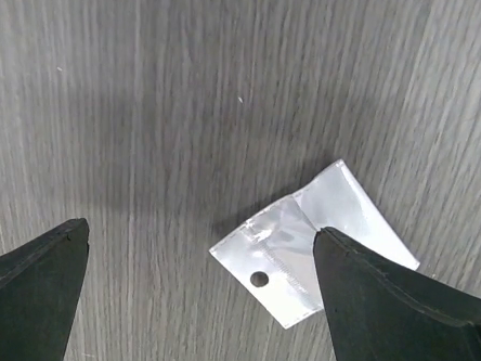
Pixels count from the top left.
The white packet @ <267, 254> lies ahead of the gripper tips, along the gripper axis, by 10 millimetres.
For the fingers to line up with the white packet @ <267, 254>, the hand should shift 28 millimetres right.
